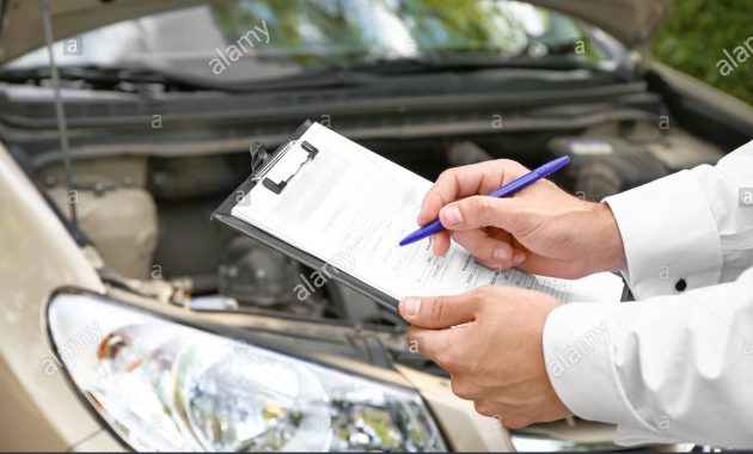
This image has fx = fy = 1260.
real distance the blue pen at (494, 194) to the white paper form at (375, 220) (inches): 3.4
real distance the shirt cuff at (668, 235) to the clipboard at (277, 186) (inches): 11.3
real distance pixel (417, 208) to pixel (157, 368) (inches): 10.0
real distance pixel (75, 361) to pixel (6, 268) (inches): 4.1
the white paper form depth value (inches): 34.9
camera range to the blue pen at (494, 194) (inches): 35.5
